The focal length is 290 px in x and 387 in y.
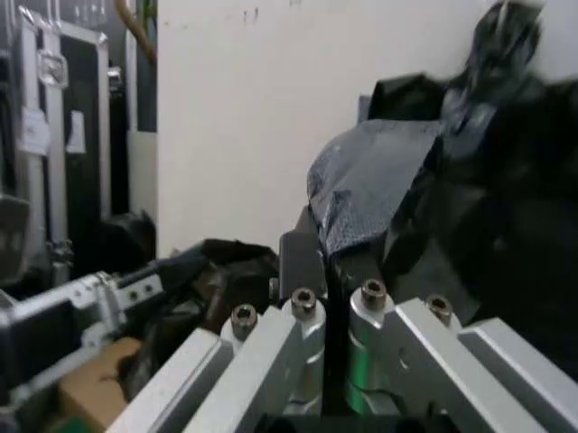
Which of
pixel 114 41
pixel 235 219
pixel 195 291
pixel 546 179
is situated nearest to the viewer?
pixel 195 291

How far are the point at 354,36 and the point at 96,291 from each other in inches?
18.78

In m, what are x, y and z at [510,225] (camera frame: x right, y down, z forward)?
(0.269, 0.003, 0.347)

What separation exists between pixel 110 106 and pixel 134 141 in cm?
15.8

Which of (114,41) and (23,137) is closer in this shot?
(23,137)

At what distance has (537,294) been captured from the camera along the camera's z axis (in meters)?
0.340

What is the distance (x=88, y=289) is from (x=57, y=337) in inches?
1.08

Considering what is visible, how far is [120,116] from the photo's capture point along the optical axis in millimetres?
1153

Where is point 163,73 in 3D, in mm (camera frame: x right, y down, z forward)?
(-324, -292, 762)

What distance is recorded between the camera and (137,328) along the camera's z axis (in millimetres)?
210

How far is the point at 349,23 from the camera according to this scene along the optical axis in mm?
502

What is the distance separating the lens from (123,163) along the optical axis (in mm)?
1148

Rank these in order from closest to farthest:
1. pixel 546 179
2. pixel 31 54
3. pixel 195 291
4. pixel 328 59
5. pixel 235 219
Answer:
pixel 195 291, pixel 546 179, pixel 328 59, pixel 235 219, pixel 31 54

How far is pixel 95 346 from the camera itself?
0.638 ft

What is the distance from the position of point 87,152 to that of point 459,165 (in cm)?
115.0

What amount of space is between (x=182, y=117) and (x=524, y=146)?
687 millimetres

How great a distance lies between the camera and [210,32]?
670 millimetres

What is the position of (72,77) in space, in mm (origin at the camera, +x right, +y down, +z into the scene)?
(-723, -365, 971)

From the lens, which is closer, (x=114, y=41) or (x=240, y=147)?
(x=240, y=147)

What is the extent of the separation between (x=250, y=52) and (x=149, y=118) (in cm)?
80.9

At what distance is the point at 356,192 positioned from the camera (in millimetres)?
120

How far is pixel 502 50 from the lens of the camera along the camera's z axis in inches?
13.93
